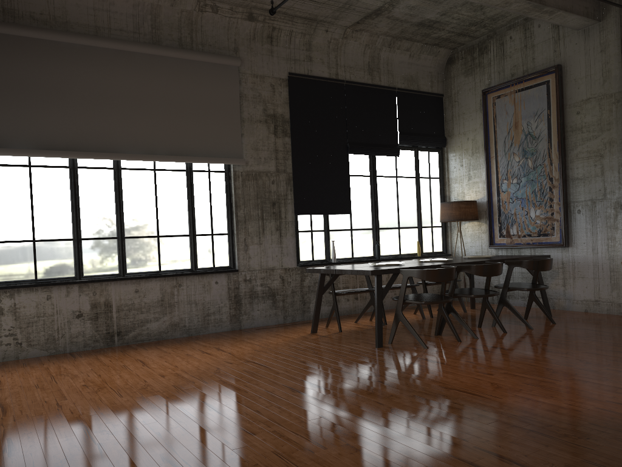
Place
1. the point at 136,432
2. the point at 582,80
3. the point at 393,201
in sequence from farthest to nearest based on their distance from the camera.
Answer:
1. the point at 393,201
2. the point at 582,80
3. the point at 136,432

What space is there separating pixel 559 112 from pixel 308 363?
20.7 feet

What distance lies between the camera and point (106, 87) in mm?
7872

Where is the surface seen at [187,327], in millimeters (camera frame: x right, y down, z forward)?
(-1950, 1206, 8493)

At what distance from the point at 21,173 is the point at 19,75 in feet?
4.30

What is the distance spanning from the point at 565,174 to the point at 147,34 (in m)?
7.18

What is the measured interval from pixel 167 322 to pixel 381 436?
5288 mm

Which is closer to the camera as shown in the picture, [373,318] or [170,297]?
[170,297]

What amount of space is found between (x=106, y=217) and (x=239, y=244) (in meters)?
2.12

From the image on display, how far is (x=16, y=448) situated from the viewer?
12.8 ft

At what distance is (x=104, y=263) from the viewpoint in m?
7.96

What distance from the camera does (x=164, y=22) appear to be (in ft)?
27.4

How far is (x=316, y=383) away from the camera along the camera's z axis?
208 inches

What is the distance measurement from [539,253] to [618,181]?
6.01ft

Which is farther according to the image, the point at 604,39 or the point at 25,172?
the point at 604,39

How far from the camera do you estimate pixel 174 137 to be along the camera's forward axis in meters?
8.38

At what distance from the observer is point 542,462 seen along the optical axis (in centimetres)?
324

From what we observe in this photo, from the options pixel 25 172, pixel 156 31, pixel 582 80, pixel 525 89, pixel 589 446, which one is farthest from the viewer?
pixel 525 89

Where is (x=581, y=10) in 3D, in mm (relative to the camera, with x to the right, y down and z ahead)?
(4182, -3709, 8320)

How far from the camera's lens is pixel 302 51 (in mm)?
9667

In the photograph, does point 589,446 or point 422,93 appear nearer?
point 589,446

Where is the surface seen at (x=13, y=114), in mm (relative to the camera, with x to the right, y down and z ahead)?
(-4001, -1832, 7245)

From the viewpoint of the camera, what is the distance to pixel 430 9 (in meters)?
9.21
